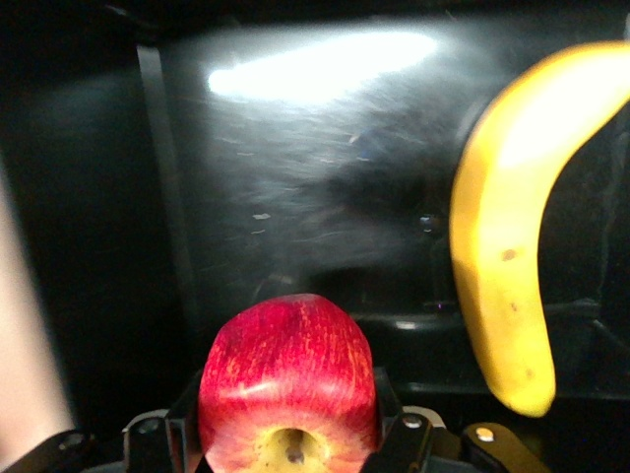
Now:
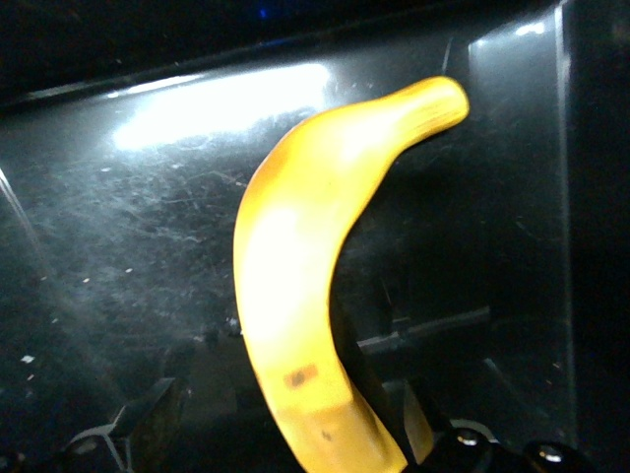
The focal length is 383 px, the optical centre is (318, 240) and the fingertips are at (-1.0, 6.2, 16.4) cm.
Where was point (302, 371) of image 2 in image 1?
[514, 251]
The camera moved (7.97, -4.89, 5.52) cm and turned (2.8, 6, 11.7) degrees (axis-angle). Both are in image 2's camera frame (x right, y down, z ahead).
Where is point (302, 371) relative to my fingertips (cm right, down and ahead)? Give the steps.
In image 1: (514, 251)
Lens distortion: small
Without the rotation = (514, 251) rotated by (-2.8, -6, -11.7) degrees = (466, 234)
Parallax in x = 466 − 302 = 164 px
Pixels from centre = 466 − 318 = 148 px
Depth = (focal length × move right − pixels from centre × move ahead) / parallax = (383 × 7.97 − 148 × 5.52) / 164 = (3052.51 − 816.96) / 164 = 2235.55 / 164 = 13.6 cm
Right of the camera = (x − centre x) × depth / focal length = (302 − 318) × 13.6 / 383 = -0.6 cm
Down from the camera = (y − centre y) × depth / focal length = (371 − 240) × 13.6 / 383 = 4.7 cm
Offset = (right, down, depth) − fingertips = (-0.6, 4.7, 13.6) − (-1.0, 6.2, 16.4) = (0.4, -1.5, -2.8) cm
Between the fingers? maybe
